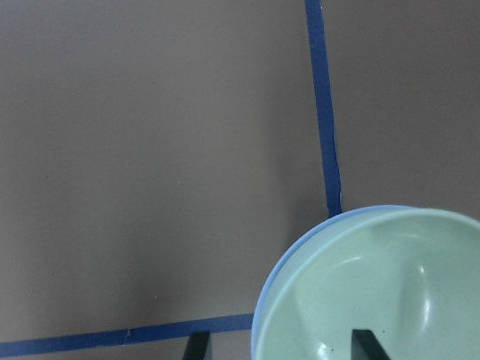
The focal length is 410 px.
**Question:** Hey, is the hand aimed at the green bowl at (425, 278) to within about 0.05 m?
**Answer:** No

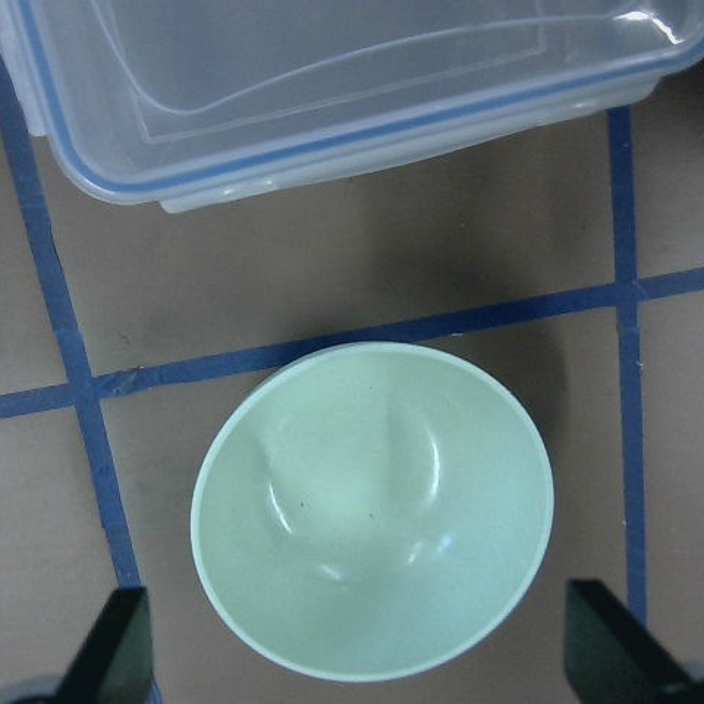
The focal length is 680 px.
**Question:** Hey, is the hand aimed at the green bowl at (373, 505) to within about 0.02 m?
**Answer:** No

